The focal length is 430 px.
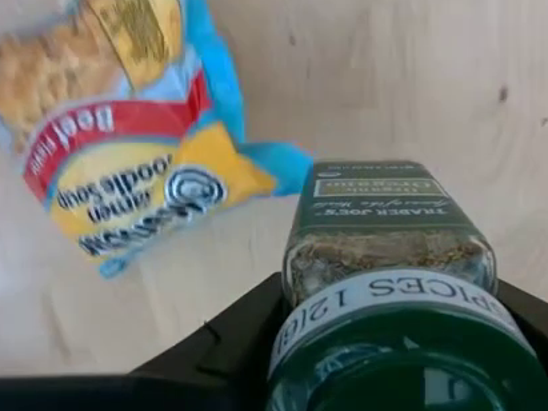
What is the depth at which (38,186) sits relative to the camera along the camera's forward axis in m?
0.21

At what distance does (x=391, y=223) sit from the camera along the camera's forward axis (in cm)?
8.6

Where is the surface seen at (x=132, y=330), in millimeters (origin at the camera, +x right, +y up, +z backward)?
(-84, -76, -273)

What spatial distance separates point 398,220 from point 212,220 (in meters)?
0.16

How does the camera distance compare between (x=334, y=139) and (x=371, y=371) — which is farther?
(x=334, y=139)

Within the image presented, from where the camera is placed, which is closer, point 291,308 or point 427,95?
point 291,308

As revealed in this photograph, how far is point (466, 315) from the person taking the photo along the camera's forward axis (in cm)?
6.0

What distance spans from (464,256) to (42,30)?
0.18m

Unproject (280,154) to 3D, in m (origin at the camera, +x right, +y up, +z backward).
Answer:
(0.003, 0.019, -0.165)

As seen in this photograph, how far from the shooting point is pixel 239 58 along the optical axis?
20.7cm

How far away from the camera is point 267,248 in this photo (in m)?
0.24

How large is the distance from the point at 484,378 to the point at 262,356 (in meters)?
0.04

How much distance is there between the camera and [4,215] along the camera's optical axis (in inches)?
10.22

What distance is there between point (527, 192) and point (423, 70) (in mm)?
82

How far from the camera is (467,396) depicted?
0.195ft

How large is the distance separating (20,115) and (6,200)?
0.09m

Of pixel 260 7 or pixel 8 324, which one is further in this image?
pixel 8 324

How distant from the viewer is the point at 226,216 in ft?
0.78

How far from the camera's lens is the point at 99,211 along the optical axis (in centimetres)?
19.3

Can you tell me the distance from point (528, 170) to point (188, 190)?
6.36 inches

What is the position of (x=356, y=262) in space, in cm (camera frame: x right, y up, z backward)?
(1.6, -1.1, -7.9)

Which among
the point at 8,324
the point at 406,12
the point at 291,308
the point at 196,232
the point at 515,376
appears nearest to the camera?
the point at 515,376

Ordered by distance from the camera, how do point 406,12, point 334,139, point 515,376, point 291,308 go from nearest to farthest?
point 515,376 → point 291,308 → point 406,12 → point 334,139
